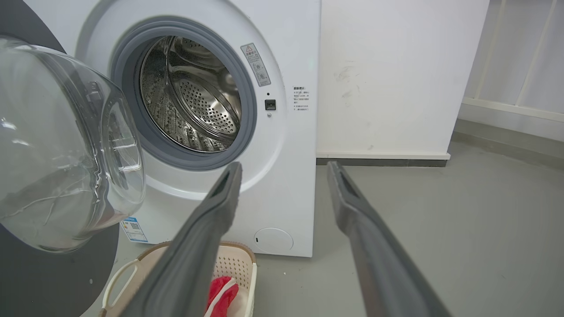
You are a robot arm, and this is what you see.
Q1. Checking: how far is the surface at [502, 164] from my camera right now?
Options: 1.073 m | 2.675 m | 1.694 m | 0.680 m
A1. 1.073 m

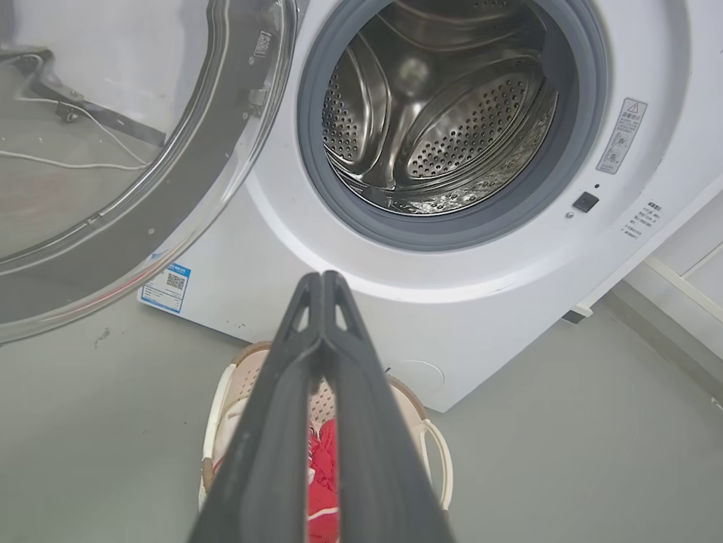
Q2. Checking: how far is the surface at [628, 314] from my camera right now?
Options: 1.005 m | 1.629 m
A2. 1.629 m

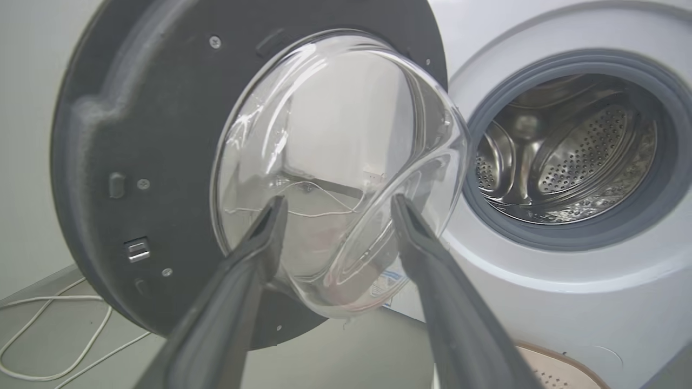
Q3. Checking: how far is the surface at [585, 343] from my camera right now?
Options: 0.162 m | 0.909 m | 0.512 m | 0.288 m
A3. 0.512 m

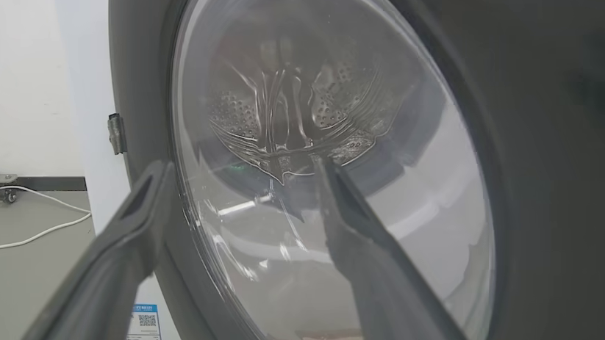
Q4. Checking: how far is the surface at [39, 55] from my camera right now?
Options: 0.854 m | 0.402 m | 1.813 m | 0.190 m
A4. 0.854 m

